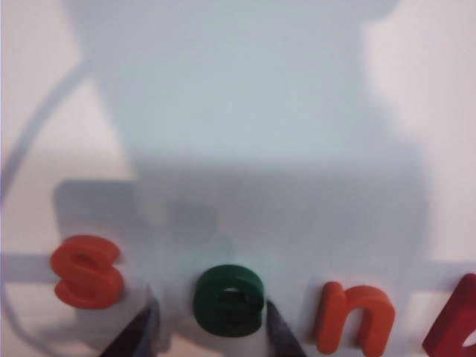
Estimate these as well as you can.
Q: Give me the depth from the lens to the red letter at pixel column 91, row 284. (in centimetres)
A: 10.4 cm
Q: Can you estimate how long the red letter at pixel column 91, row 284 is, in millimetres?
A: 24 mm
